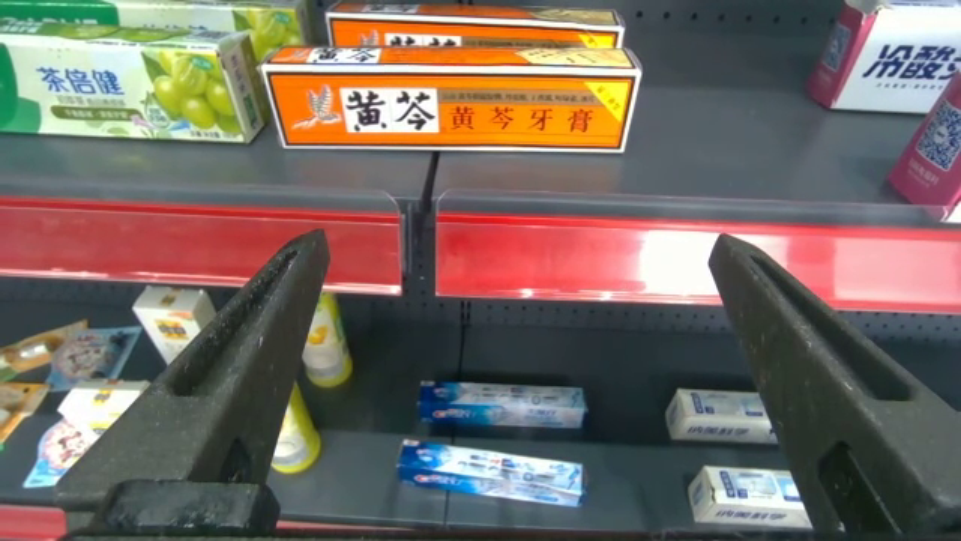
Is the orange box at [538, 99] more than 3.2 cm wide, edge to edge? -> Yes
How much length does the orange box at [538, 99] have in cm? -> 19 cm
Which is nearest the camera out of the orange box at [538, 99] and the white toothpaste box at [712, 415]? -> The orange box
